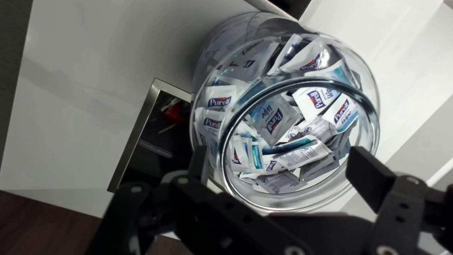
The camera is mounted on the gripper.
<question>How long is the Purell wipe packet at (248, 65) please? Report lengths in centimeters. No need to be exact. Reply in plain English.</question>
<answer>Somewhere around 6 cm.</answer>
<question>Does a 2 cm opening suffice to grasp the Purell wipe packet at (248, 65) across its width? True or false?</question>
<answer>false</answer>
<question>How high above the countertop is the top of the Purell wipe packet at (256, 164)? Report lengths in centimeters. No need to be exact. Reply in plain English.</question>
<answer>It reaches 21 cm.</answer>
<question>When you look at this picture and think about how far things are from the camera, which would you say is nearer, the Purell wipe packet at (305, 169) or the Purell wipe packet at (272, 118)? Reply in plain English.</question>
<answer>That's the Purell wipe packet at (272, 118).</answer>
